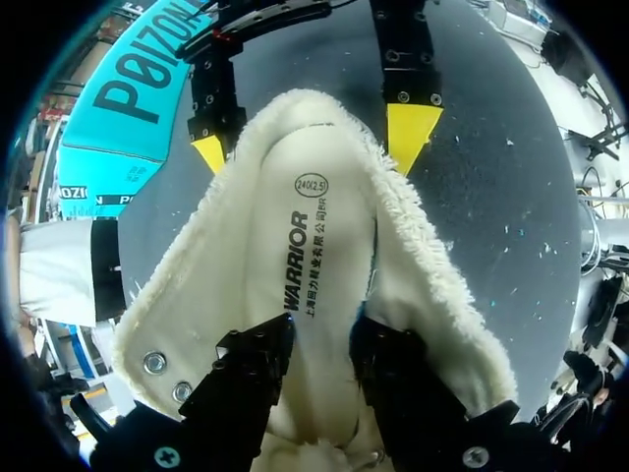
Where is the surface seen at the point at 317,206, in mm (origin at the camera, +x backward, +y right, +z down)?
(-101, -3, -19)

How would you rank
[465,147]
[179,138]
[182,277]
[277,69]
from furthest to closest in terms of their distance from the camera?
1. [179,138]
2. [277,69]
3. [465,147]
4. [182,277]

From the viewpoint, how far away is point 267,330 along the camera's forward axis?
3.52 inches

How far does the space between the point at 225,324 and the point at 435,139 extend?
0.152m

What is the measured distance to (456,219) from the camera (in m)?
0.092

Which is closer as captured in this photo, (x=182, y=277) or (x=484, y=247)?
(x=182, y=277)

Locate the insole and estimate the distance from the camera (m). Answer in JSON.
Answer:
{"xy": [306, 246], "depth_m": 0.105}

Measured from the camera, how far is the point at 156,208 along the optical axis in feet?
0.629

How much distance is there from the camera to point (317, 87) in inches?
4.49

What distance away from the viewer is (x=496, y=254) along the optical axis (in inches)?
3.31

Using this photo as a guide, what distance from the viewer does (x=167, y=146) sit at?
17.8cm

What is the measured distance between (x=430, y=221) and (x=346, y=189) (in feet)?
0.155

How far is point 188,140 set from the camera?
165mm

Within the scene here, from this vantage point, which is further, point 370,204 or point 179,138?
point 179,138

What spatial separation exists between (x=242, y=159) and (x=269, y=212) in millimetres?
36

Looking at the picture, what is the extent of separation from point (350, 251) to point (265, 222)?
0.157ft

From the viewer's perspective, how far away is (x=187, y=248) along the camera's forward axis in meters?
0.064

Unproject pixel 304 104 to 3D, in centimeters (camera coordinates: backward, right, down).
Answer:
(-7.5, -0.9, -6.1)
